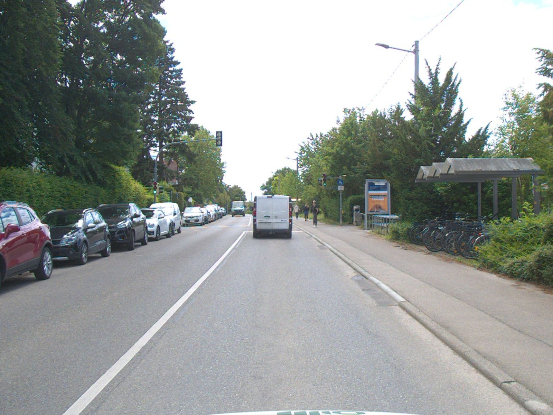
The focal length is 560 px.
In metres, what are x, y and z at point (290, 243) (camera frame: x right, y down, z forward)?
(0.54, 1.36, 22.10)

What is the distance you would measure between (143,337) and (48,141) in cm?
2284

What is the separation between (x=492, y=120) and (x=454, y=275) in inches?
452

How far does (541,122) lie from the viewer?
962 centimetres

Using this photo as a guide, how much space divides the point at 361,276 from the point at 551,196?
4156mm

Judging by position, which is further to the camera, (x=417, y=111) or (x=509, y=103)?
(x=417, y=111)

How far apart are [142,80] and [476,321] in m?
26.6

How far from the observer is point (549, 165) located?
991 centimetres

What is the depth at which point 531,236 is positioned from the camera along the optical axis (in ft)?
40.7

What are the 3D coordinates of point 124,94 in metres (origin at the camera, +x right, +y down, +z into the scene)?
(-7.53, -5.34, 27.90)

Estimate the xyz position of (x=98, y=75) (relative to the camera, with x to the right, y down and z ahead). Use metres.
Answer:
(-9.48, -6.71, 30.03)

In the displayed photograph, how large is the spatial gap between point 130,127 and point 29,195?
1037 cm

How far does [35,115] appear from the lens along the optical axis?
1043 inches

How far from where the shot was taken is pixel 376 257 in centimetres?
1594

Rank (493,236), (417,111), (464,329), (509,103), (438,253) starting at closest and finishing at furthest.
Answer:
(464,329) → (493,236) → (438,253) → (509,103) → (417,111)

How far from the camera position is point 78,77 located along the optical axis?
27.4 m

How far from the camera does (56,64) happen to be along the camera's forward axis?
778 inches

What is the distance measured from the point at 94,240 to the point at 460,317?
1226 cm

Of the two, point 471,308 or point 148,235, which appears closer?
point 471,308

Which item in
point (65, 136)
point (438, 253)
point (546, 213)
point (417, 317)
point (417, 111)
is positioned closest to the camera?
point (417, 317)

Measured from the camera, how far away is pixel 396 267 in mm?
13336

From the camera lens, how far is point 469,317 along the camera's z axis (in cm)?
742

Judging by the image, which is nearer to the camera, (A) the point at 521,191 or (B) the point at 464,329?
(B) the point at 464,329
